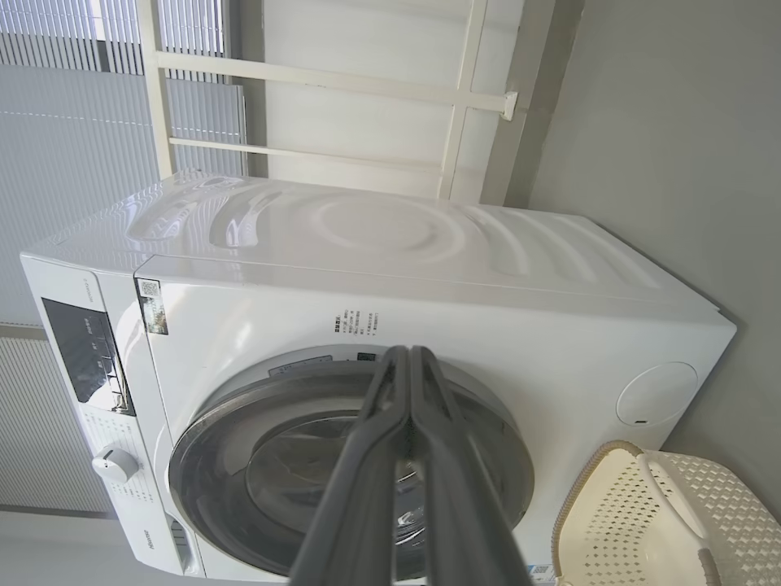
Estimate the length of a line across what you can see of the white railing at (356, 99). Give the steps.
Actual size ≈ 90.5 cm
Opposite edges: (149, 99), (516, 99)
Size in the image = 516 - 149 = 367 px
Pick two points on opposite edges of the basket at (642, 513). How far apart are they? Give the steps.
Actual size ≈ 24.3 cm
Opposite edges: (560, 513), (769, 513)
Size in the image = 769 - 560 = 209 px
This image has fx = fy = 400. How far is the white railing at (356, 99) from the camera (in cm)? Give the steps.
Distance from the camera = focal length * actual size / size in the image = 400 * 90.5 / 367 = 98.6 cm
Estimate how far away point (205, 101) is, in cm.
102.6
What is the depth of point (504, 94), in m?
1.02
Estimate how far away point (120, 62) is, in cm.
98.3
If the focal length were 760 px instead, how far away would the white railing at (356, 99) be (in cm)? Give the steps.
Distance from the camera = focal length * actual size / size in the image = 760 * 90.5 / 367 = 187.4 cm
